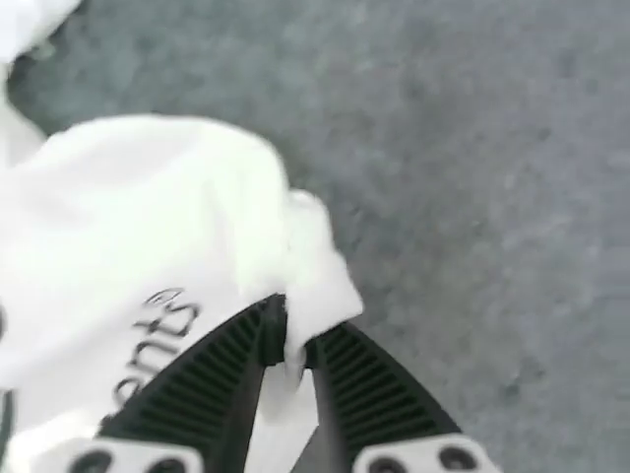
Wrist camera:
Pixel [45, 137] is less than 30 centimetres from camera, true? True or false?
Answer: True.
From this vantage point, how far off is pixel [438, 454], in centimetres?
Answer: Around 7.5 centimetres.
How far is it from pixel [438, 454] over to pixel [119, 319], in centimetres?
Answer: They're about 10.8 centimetres apart.
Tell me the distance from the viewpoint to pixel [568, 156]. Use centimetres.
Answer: I'd estimate 22.2 centimetres.
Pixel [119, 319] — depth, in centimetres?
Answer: That's 14.1 centimetres.
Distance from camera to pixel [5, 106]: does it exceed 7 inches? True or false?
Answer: False.
